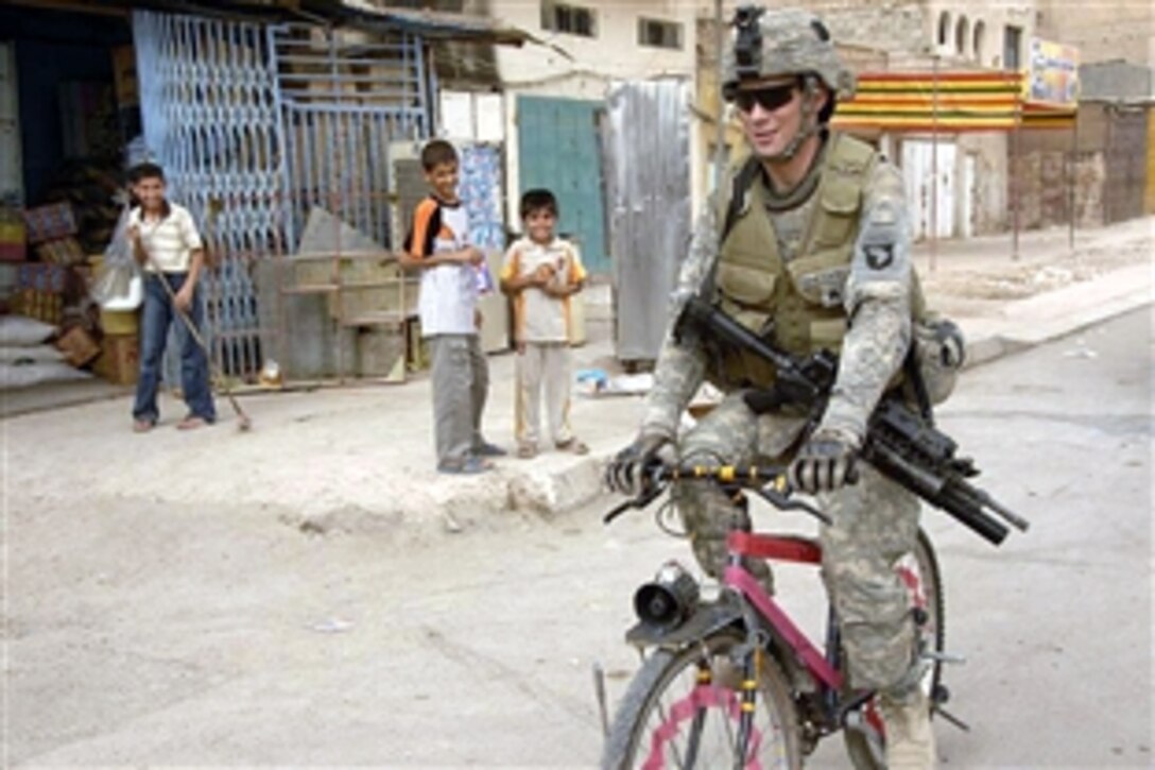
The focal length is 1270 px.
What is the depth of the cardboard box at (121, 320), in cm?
902.3
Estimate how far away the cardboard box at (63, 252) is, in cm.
1010.2
